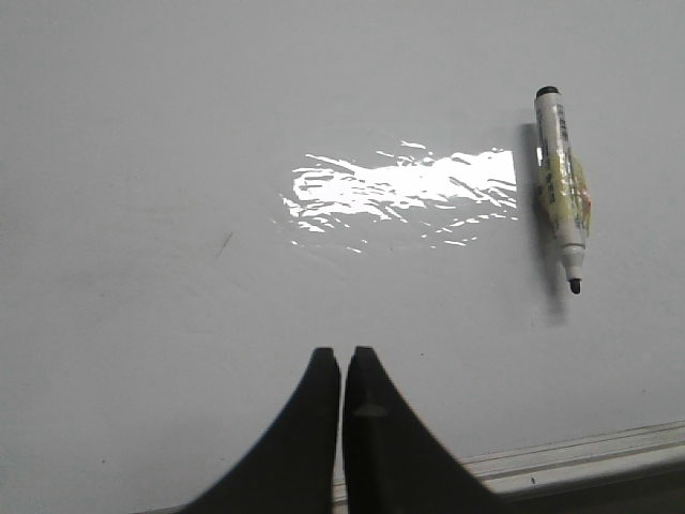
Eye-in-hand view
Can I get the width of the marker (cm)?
2.7cm
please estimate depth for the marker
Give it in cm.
29.5cm
